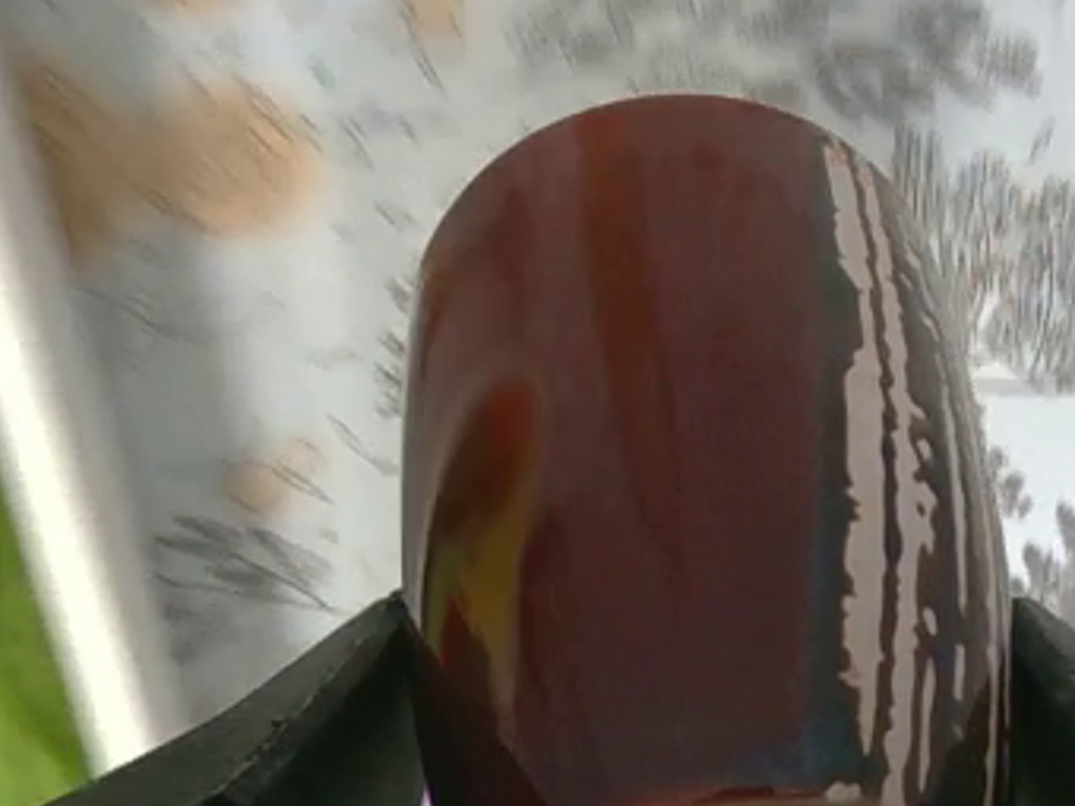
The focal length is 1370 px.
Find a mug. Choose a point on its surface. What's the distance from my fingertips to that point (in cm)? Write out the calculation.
Where the fingertips would meet: pixel (707, 626), depth ≈ 14.9 cm
Mug: pixel (706, 576), depth ≈ 10.9 cm
Ahead = object depth - fingertip depth = 10.9 - 14.9 = -4.0 cm
Right of the fingertips ≈ 0.0 cm
Down from the fingertips ≈ -0.9 cm
Total distance = √(ahead² + right² + down²) = √((-4.0)² + 0.0² + (-0.9)²) = 4.1 cm
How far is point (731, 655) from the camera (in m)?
0.11
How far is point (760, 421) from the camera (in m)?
0.12
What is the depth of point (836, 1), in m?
0.27
